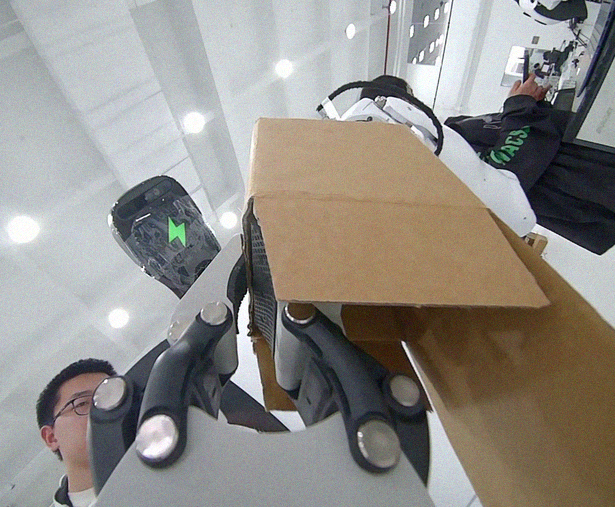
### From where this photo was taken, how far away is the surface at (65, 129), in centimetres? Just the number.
234

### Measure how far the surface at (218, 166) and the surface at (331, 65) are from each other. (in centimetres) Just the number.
295

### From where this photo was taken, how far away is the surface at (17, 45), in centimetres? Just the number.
183

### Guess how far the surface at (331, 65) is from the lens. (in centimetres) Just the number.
506

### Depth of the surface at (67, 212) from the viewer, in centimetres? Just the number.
261

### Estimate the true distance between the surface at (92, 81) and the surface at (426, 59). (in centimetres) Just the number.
659

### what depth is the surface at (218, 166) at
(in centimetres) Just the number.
392

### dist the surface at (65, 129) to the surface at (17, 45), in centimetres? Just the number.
71

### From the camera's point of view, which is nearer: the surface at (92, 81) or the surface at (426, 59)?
surface at (92, 81)

